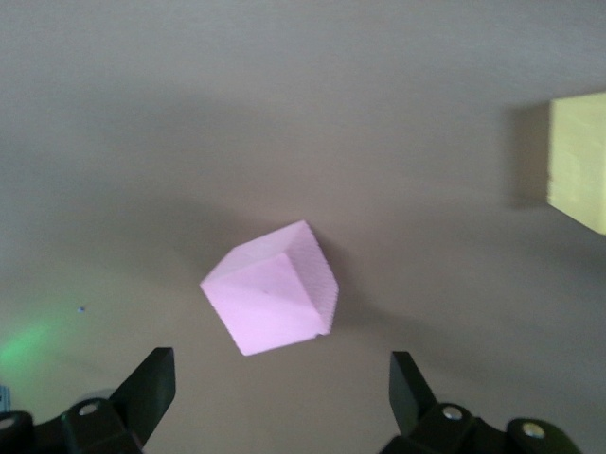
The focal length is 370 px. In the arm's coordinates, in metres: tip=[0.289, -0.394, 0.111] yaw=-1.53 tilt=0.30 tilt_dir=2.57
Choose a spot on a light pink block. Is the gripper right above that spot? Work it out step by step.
Light pink block: at (272, 290)
Where the gripper would land: (306, 299)
Offset right in the image ≈ -0.022 m
Offset up in the image ≈ 0.005 m
Image right, in the arm's axes = (cos(yaw), sin(yaw)) = (cos(-1.53), sin(-1.53)) = (0.041, -0.999)
Image up, in the arm's axes = (-sin(yaw), cos(yaw)) = (0.999, 0.041)
Move = offset right * image right + offset up * image up = -0.022 * (0.041, -0.999) + 0.005 * (0.999, 0.041) = (0.004, 0.022) m
Target = tip + move = (0.289, -0.394) + (0.004, 0.022) = (0.293, -0.372) m
Distance to move = sqrt(0.004^2 + 0.022^2) = 0.022 m
Lined up (within 0.02 m)? 0.022 >= 0.02, so no
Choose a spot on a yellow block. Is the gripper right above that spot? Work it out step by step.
Yellow block: at (578, 134)
Where the gripper would land: (306, 299)
Offset right in the image ≈ 0.142 m
Offset up in the image ≈ 0.094 m
Image right, in the arm's axes = (cos(yaw), sin(yaw)) = (cos(-1.53), sin(-1.53)) = (0.041, -0.999)
Image up, in the arm's axes = (-sin(yaw), cos(yaw)) = (0.999, 0.041)
Move = offset right * image right + offset up * image up = 0.142 * (0.041, -0.999) + 0.094 * (0.999, 0.041) = (0.100, -0.138) m
Target = tip + move = (0.289, -0.394) + (0.100, -0.138) = (0.389, -0.532) m
Distance to move = sqrt(0.100^2 + (-0.138)^2) = 0.170 m
Lined up (within 0.02 m)? 0.170 >= 0.02, so no
